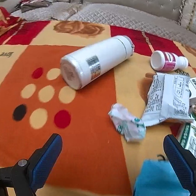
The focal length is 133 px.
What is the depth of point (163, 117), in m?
0.188
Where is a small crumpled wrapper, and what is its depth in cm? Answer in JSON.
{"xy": [127, 124], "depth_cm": 17.6}
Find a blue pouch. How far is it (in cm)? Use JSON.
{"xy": [155, 193], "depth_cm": 11.2}
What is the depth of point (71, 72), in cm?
20.8
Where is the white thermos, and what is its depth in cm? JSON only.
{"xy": [93, 64], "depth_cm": 21.2}
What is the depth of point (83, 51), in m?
0.210
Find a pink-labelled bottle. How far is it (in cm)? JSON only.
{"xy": [166, 61], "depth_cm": 28.0}
